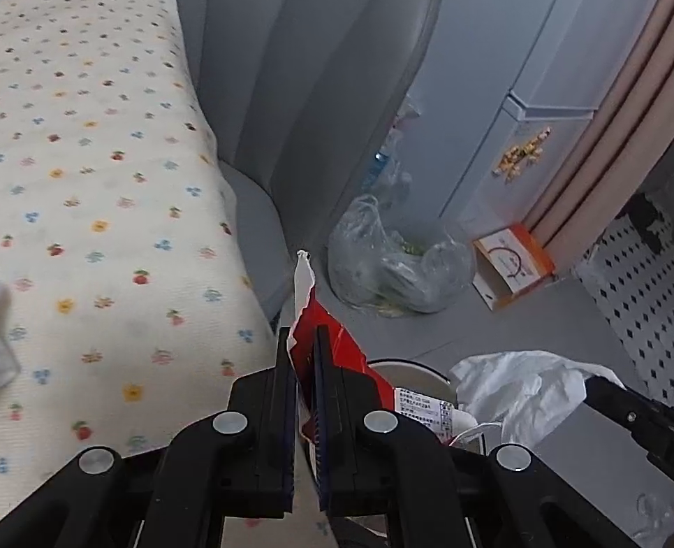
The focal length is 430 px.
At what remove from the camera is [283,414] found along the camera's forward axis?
3.37 inches

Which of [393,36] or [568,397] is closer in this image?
[568,397]

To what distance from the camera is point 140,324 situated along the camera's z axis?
16.5 cm

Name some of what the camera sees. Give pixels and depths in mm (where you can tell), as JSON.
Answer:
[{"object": "torn red wrapper", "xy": [335, 343]}, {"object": "table", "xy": [21, 119], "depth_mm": 209}]

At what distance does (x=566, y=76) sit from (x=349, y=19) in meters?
0.62

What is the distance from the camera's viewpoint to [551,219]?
4.239 feet

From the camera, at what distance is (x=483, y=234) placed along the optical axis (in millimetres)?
1279

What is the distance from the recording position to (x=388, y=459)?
75 millimetres

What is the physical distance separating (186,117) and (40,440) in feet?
0.70

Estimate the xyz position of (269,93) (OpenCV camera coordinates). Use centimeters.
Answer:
(-9.5, -26.2, 58.0)

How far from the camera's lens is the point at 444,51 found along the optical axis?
941 millimetres

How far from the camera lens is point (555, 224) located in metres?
1.29

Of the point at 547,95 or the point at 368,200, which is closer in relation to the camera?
the point at 547,95

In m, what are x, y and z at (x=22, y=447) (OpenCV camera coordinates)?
(-0.114, 0.069, 0.118)

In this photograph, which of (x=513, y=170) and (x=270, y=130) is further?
(x=513, y=170)

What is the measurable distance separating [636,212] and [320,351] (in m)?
2.52

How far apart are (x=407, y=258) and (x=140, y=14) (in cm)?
78.9

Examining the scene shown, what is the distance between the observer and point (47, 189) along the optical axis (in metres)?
0.19
